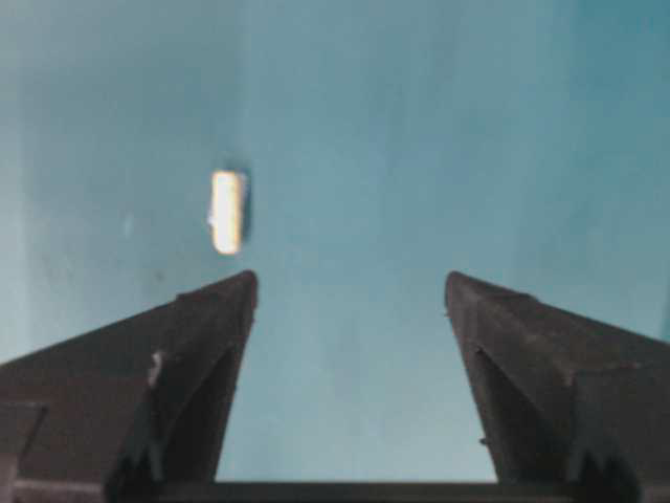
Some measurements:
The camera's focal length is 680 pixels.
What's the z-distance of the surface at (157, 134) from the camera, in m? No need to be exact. ~0.22 meters.
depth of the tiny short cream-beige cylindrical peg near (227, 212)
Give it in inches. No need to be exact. ~9 inches.
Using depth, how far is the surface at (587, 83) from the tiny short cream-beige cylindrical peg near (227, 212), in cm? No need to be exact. ~13 centimeters.
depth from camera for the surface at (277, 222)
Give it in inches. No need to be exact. ~9 inches.
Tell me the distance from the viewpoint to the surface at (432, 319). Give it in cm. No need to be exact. ~24 centimeters.
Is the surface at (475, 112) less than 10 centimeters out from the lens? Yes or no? No.
